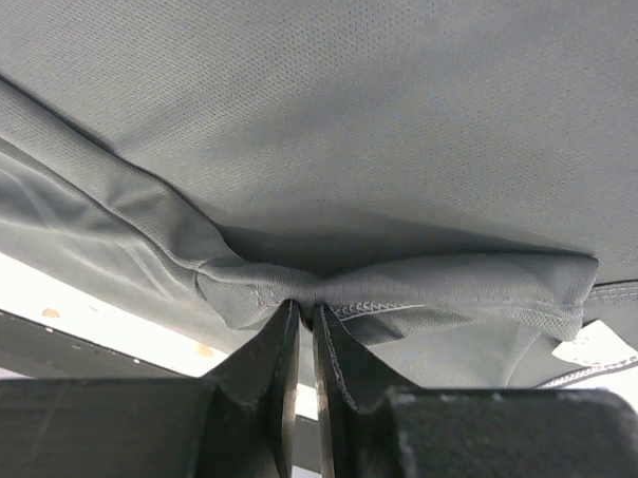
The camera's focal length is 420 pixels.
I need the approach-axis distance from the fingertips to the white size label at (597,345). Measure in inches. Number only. 0.4
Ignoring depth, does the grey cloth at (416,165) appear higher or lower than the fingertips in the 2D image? higher
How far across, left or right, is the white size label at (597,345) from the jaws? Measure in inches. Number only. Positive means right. 5.4
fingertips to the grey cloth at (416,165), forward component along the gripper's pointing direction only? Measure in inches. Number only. 1.3
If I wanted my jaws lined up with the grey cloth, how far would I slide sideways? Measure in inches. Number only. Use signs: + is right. 1.5
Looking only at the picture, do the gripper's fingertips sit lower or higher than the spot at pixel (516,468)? higher
